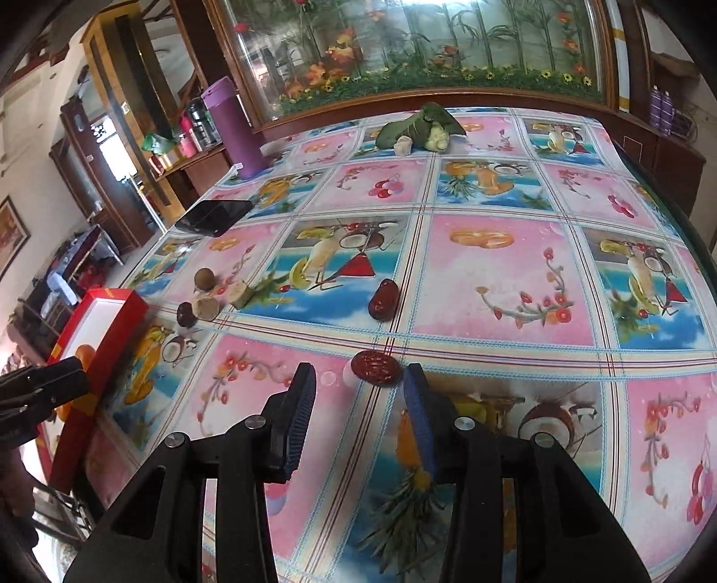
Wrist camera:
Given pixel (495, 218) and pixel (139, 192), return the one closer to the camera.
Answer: That's pixel (495, 218).
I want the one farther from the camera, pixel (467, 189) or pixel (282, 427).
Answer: Looks like pixel (467, 189).
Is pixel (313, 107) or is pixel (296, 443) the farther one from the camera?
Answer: That's pixel (313, 107).
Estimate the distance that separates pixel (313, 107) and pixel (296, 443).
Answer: It's about 56.7 in.
